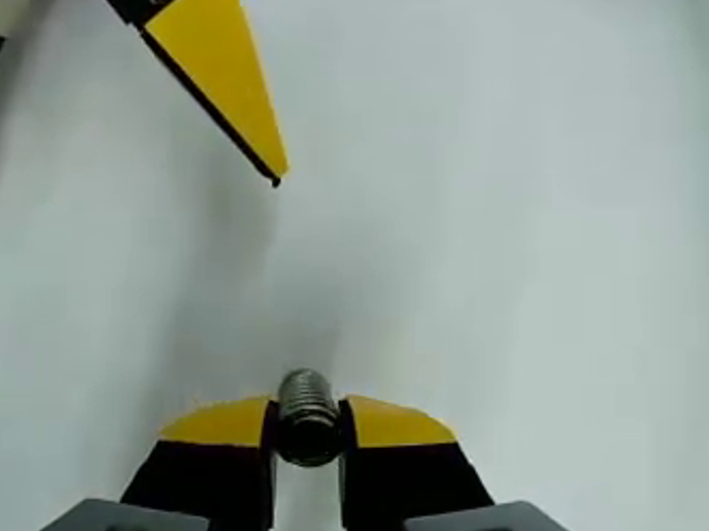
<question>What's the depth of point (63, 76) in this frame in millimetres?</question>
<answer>143mm</answer>
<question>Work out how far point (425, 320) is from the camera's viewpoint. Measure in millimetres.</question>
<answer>152mm</answer>
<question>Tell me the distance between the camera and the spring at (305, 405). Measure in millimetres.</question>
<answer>118mm</answer>
